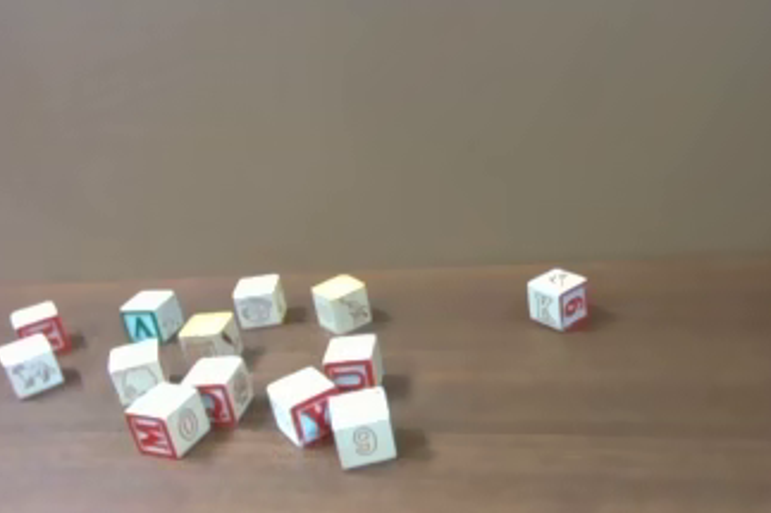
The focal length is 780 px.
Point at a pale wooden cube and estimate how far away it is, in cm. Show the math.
Position in the image: (27, 359)
Edge pixels: (20, 339), (40, 392)
Size in the image = sqrt((40 - 20)**2 + (392 - 339)**2) = 57 px
Physical size ~ 3.9 cm
Distance = focal length * physical size / size in the image = 780 * 3.9 / 57 = 53.4 cm
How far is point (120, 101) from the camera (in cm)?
63.2
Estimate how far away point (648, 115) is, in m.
0.581
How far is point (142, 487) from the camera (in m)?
0.424
